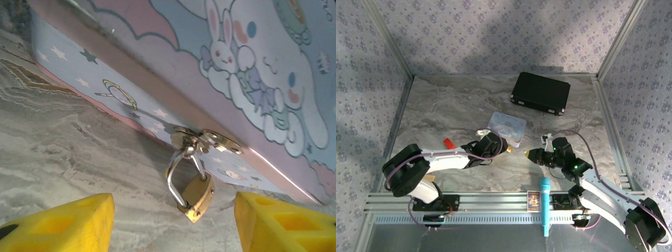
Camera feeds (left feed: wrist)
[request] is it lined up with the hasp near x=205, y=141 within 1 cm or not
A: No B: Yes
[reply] A: No
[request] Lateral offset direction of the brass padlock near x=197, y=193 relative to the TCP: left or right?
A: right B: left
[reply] A: right
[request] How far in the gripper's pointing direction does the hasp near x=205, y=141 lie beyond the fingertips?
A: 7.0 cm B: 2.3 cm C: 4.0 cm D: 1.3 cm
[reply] D: 1.3 cm
